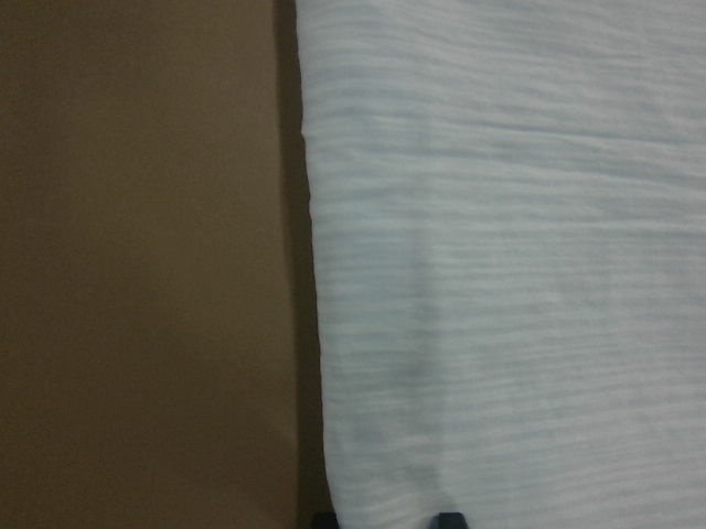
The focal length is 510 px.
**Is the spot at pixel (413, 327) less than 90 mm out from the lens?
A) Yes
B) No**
B

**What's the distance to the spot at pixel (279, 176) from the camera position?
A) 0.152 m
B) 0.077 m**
A

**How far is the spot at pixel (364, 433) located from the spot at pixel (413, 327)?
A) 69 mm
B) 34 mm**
B

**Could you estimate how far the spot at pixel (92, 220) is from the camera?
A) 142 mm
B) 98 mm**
A

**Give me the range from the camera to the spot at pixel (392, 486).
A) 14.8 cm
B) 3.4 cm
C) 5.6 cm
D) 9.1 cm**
A

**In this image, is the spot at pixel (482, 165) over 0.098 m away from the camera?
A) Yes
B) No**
A

